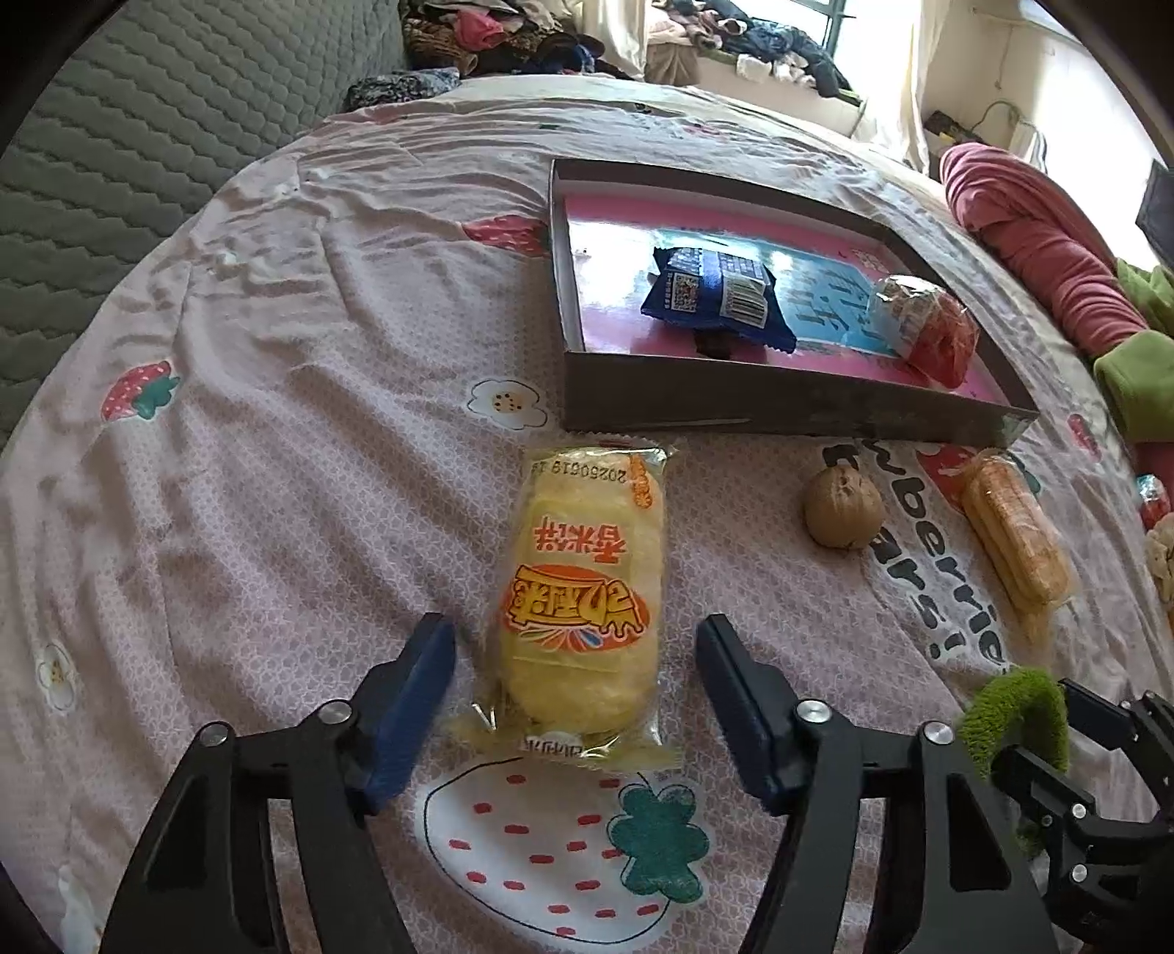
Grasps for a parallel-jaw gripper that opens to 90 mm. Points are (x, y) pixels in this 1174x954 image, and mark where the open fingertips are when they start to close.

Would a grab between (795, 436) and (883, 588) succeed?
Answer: No

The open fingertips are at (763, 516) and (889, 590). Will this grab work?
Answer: No

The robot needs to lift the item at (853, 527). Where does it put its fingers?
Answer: [[778, 474], [894, 548]]

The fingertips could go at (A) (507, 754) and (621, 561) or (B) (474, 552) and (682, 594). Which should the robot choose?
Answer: B

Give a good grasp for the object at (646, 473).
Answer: [[459, 589], [687, 608]]

